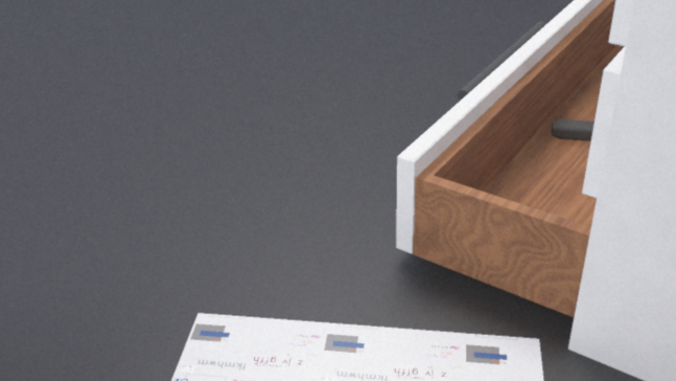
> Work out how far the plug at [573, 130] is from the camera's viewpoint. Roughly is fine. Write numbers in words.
Sixty-two centimetres.
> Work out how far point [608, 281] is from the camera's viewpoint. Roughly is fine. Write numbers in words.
Forty-two centimetres.
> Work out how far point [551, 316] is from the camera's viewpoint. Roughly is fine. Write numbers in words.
Forty-eight centimetres.
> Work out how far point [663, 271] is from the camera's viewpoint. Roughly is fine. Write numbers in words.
Forty centimetres.
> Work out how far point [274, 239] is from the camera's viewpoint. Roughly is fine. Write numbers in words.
Fifty-five centimetres.
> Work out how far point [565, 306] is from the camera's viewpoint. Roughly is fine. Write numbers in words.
Forty-seven centimetres.
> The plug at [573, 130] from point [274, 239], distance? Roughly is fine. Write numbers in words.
Twenty-five centimetres.
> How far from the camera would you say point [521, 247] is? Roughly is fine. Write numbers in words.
Forty-six centimetres.
